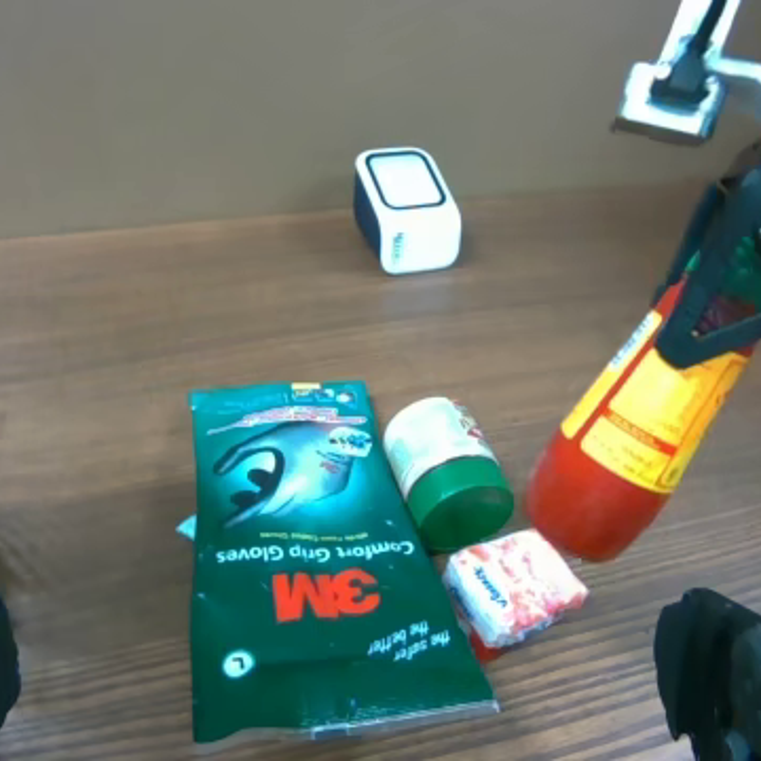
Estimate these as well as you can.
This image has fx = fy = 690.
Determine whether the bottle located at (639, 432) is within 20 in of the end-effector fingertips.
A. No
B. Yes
B
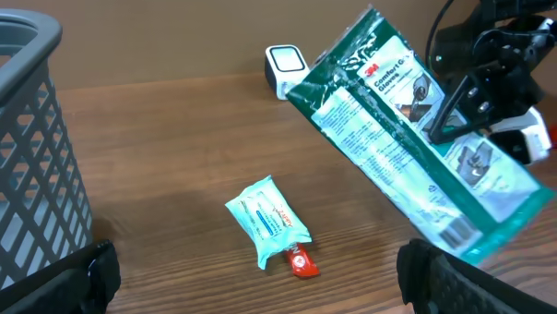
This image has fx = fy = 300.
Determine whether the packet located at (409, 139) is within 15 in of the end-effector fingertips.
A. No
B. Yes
B
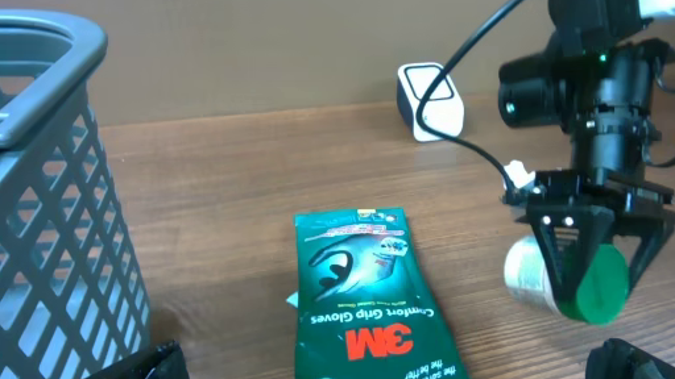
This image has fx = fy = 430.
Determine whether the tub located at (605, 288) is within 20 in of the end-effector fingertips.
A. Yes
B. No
A
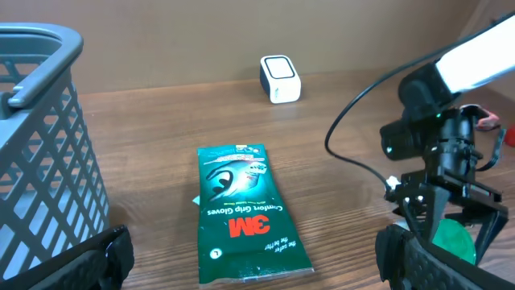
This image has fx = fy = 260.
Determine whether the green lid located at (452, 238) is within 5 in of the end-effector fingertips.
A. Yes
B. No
B
